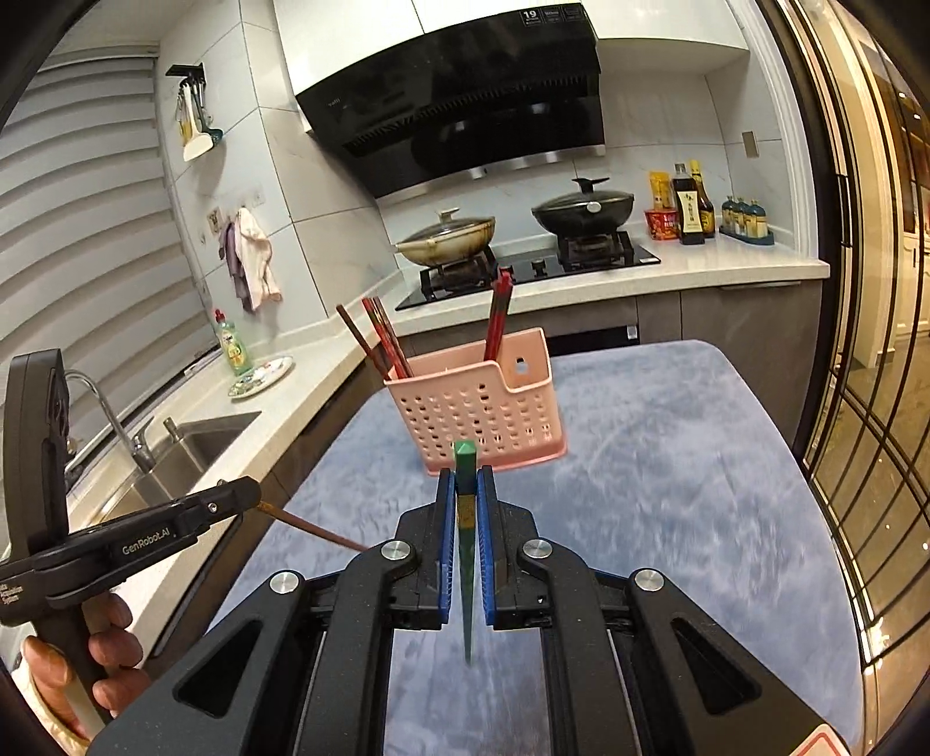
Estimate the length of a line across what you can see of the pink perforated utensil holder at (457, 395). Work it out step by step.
Actual size ≈ 18.0 cm
Opposite edges: (406, 424), (553, 391)
Apparent size = √((553 - 406)² + (424 - 391)²) = 151 px
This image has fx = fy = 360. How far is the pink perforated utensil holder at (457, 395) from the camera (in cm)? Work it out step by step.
Distance = focal length · actual size / apparent size = 360 · 18.0 / 151 = 42.9 cm
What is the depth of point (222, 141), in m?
0.702
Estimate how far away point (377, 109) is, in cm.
82.8
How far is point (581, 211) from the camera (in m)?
0.859
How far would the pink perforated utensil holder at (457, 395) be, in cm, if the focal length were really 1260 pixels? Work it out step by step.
Distance = focal length · actual size / apparent size = 1260 · 18.0 / 151 = 150.2 cm
